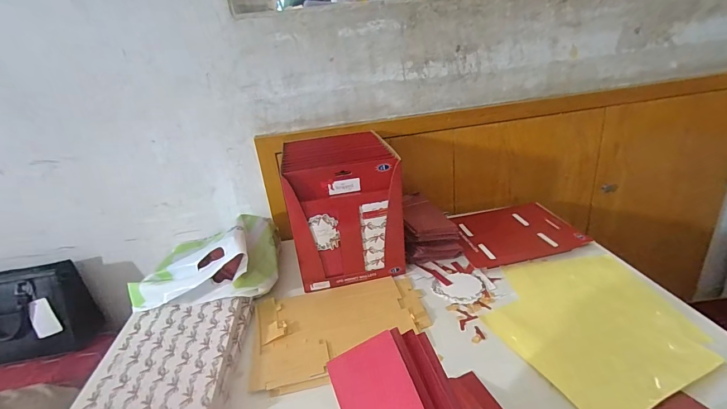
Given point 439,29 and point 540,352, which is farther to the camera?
point 439,29

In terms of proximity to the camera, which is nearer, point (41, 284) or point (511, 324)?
point (511, 324)

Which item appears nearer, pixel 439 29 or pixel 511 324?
pixel 511 324

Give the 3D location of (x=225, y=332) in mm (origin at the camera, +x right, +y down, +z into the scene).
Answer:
(-221, 204, 559)

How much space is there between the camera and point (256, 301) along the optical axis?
2.159 feet

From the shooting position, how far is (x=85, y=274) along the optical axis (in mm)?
849

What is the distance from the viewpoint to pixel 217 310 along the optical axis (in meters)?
0.61

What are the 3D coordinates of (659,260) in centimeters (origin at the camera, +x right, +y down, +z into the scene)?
(96.0, 18.2, 113.6)

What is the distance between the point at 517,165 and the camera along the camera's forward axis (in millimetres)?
899

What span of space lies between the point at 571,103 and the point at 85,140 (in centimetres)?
112.7

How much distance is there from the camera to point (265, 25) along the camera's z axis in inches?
28.40

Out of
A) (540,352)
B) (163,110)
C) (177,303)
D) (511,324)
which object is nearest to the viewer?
(540,352)

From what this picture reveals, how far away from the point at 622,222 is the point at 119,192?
4.749ft

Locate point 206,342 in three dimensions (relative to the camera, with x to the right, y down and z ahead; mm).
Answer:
(-243, 214, 542)

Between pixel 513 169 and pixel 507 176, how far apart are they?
0.080 ft

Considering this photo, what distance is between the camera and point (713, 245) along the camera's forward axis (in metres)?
1.10

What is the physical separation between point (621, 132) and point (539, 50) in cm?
32.9

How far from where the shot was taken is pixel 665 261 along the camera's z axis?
3.709ft

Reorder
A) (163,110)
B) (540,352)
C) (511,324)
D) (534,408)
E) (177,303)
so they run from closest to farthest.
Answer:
1. (534,408)
2. (540,352)
3. (511,324)
4. (177,303)
5. (163,110)

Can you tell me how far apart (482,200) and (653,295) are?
0.42m

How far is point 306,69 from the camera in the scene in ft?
2.51

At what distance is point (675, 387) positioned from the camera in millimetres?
427

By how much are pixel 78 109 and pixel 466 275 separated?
0.87 m
